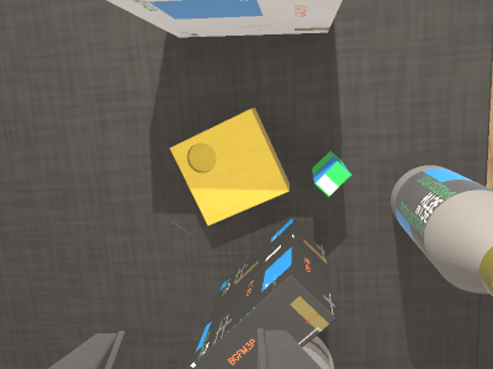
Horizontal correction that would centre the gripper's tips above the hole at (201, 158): 1.9 inches
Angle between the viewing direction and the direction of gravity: 13 degrees
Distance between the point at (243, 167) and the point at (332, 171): 2.6 inches
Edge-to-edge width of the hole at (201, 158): 0.8 inches
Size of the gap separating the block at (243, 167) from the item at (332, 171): 0.8 inches
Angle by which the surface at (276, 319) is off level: 0 degrees
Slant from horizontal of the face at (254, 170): 0 degrees
